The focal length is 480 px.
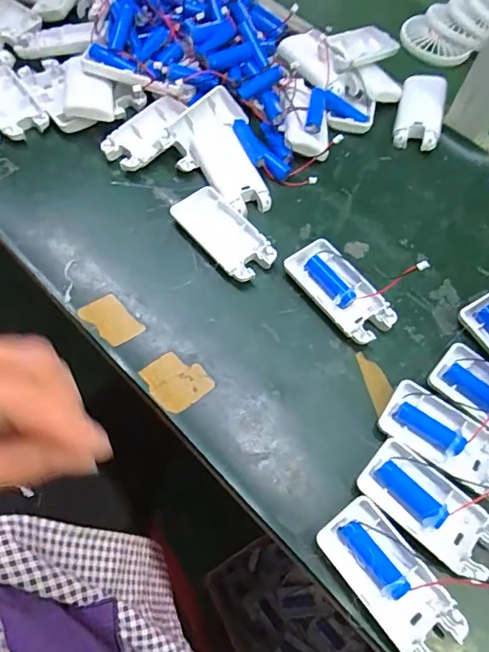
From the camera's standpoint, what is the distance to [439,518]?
31.3 cm

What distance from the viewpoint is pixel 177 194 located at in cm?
42.9

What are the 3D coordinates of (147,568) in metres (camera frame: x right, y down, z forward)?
(-0.108, 0.269, 0.535)

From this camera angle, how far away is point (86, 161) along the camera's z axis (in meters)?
0.447

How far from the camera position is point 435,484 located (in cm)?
32.4

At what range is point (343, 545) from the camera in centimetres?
30.3

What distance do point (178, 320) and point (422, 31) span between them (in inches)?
18.27

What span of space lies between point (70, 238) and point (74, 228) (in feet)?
0.037

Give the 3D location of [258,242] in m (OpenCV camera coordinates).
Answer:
(0.012, -0.070, 0.404)

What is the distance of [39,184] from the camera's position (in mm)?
429

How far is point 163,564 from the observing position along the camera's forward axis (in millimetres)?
581

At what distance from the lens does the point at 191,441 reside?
334mm

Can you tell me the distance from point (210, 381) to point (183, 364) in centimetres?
2.5

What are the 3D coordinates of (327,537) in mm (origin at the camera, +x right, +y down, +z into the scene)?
(52, 133, 304)

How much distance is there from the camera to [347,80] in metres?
0.471

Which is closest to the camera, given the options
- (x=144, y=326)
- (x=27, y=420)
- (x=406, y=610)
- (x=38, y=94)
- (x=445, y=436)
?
(x=27, y=420)

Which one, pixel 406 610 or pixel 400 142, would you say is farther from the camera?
pixel 400 142

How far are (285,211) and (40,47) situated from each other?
0.299 meters

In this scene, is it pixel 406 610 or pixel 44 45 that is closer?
pixel 406 610

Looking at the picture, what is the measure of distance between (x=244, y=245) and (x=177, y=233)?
0.196ft

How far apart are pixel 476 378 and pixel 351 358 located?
0.092 meters

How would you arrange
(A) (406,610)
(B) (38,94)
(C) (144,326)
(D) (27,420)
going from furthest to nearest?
1. (B) (38,94)
2. (C) (144,326)
3. (A) (406,610)
4. (D) (27,420)

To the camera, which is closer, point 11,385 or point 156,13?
point 11,385
